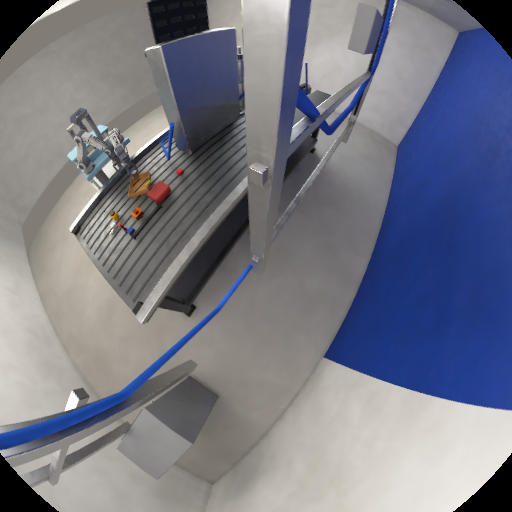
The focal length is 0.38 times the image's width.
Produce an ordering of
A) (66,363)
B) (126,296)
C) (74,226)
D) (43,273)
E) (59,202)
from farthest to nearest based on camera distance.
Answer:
1. (59,202)
2. (43,273)
3. (66,363)
4. (74,226)
5. (126,296)

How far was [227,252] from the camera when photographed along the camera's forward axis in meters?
1.731

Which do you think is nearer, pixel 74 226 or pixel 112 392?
pixel 74 226

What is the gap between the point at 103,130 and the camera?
1.235 m

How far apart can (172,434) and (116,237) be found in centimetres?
133.2

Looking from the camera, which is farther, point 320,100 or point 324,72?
point 324,72

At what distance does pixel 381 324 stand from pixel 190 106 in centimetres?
203.1

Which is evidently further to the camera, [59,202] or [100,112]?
[100,112]

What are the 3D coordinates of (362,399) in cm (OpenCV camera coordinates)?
(58.9, 79.3, 75.6)

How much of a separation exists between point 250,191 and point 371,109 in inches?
164.36

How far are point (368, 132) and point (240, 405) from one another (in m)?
4.856

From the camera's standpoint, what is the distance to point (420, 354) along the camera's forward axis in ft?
1.936

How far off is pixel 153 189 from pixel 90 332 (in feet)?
6.493

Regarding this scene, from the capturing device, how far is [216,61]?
885 mm

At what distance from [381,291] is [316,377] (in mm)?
953

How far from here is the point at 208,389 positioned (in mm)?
1522

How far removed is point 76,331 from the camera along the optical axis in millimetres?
1635

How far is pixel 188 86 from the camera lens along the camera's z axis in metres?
0.899

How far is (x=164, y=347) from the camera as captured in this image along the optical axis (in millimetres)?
1669

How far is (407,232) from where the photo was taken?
1353 mm

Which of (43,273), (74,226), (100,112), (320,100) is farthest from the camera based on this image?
(100,112)

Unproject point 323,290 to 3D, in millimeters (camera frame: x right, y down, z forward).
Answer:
(690, 352, 1888)

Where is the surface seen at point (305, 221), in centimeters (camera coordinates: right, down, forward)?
(56.6, -39.5, 215.6)
